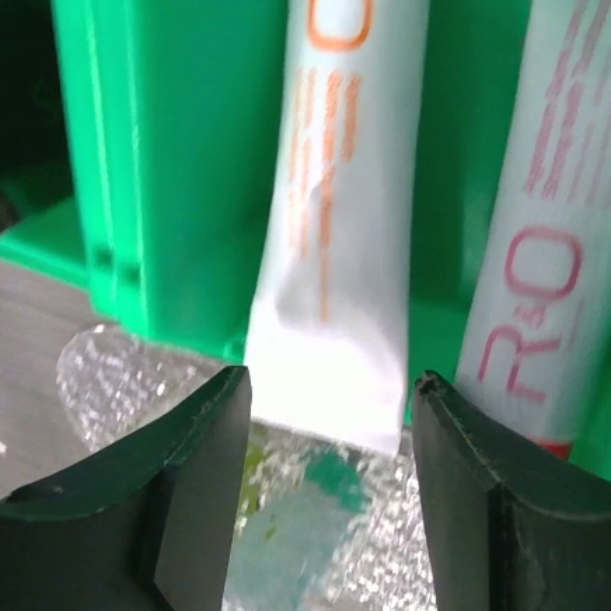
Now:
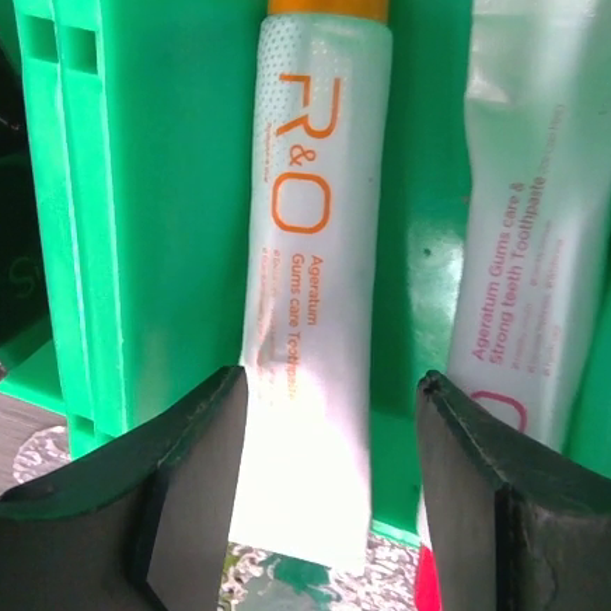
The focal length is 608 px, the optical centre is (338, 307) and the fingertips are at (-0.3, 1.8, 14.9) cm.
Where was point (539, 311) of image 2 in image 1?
[601, 134]
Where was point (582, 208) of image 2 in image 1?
out of view
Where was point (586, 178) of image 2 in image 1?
out of view
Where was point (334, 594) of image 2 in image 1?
[365, 495]
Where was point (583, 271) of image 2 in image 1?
out of view
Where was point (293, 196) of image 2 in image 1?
[332, 5]
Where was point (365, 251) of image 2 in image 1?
[409, 69]
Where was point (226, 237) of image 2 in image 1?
[259, 49]
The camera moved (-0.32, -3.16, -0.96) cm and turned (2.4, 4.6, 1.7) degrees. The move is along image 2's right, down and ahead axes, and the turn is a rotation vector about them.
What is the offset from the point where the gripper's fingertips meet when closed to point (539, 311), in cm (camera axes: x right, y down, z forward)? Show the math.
Same point in image 1: (601, 134)
Lens distortion: small
With the camera's turn undone = (601, 134) rotated by (-2.4, -4.6, -1.7) degrees = (538, 159)
Shift in y = 159 - 311 = -152 px
Pixels from centre = 159 - 307 = -148 px
Depth = (focal length * move down - pixels from centre * move ahead) / shift = (608 * (-3.16) - (-148) * (-0.96)) / (-152) = (-1921.28 - 142.08) / (-152) = -2063.36 / (-152) = 13.6 cm
Right of the camera = (x - centre x) * depth / focal length = (539 - 338) * 13.6 / 608 = 4.5 cm
Down from the camera = (y - centre y) * depth / focal length = (311 - 307) * 13.6 / 608 = 0.1 cm
Offset = (right, down, depth) - fingertips = (4.5, 0.1, 13.6) - (-0.3, 1.8, 14.9) = (4.8, -1.7, -1.3) cm
Would the fingertips close on that exact spot? no
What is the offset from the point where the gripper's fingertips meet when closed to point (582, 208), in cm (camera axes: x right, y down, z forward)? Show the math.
Same point in image 1: out of view, so can't triangulate
Depth by eye ≈ 13.2 cm
Right of the camera = (x - centre x) * depth / focal length = (582 - 338) * 13.2 / 608 = 5.3 cm
Down from the camera = (y - centre y) * depth / focal length = (208 - 307) * 13.2 / 608 = -2.1 cm
Offset = (right, down, depth) - fingertips = (5.3, -2.1, 13.2) - (-0.3, 1.8, 14.9) = (5.6, -3.9, -1.7) cm
Would the fingertips close on that exact spot? no
